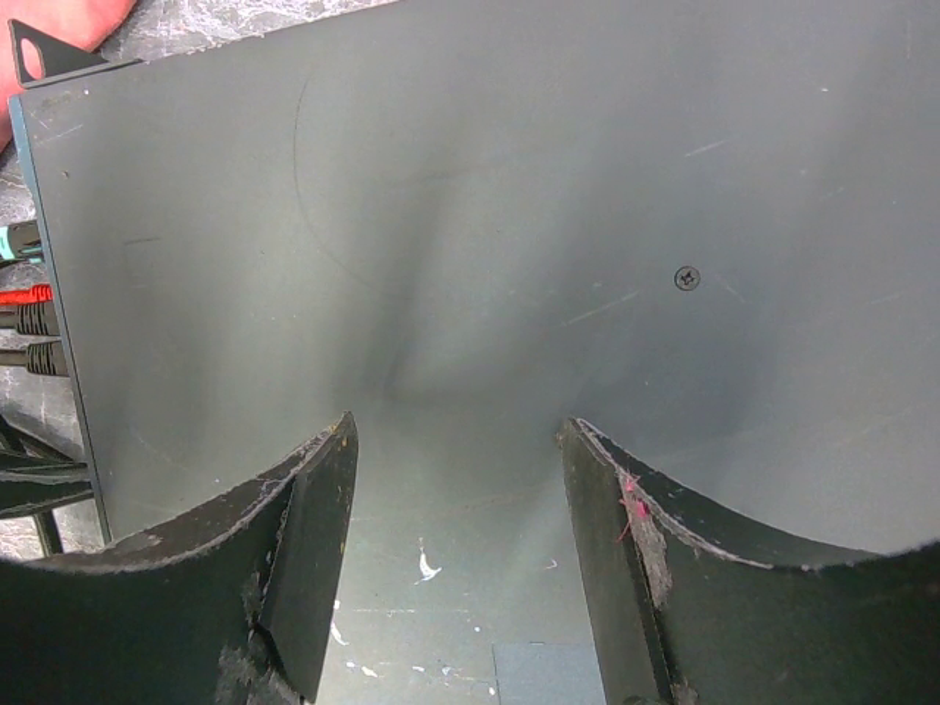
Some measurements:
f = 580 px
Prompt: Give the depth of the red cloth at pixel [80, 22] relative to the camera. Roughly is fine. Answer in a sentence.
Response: I'd say 200 millimeters.

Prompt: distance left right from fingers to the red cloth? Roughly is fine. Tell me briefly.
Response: For the red cloth: 133 millimeters to the left.

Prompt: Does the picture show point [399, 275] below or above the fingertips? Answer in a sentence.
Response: Point [399, 275] appears above the fingertips in the picture.

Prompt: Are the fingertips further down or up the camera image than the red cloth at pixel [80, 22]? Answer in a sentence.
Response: In the camera image, the fingertips appear further down.

